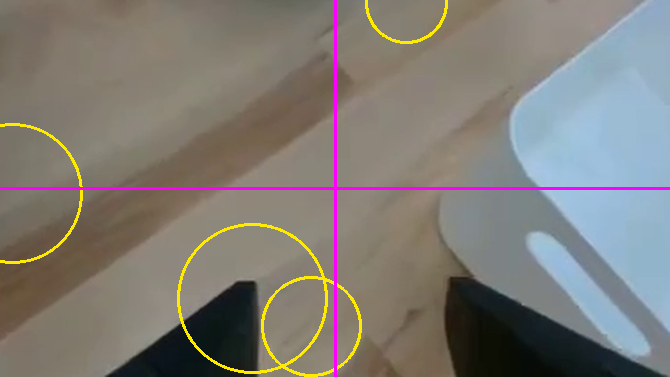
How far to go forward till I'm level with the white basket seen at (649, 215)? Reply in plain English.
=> The along-axis distance from the fingertips to the white basket seen at (649, 215) works out to 20 cm.
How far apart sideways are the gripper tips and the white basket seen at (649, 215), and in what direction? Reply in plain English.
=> The left-right offset of the white basket seen at (649, 215) with respect to the end effector is 19 cm right.
